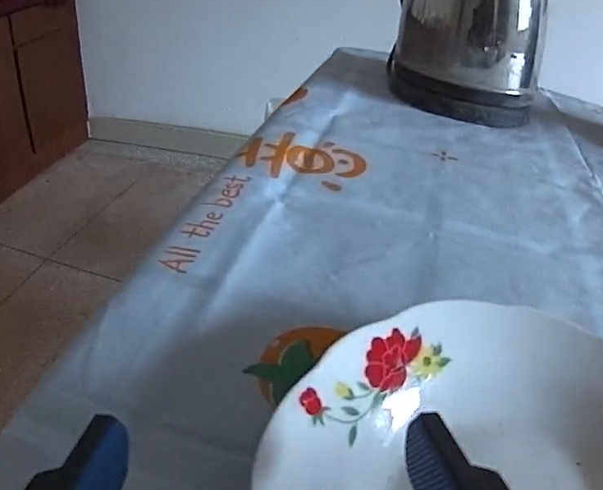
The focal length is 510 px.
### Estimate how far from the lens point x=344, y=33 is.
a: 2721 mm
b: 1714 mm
b

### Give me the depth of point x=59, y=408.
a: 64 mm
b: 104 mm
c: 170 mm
c

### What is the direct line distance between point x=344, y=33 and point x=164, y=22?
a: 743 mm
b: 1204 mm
a

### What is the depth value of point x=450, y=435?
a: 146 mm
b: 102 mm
b

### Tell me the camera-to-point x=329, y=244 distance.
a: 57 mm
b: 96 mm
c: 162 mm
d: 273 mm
d

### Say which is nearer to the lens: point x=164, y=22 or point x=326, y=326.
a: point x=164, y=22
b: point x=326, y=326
b

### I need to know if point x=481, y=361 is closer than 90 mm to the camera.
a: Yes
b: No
b

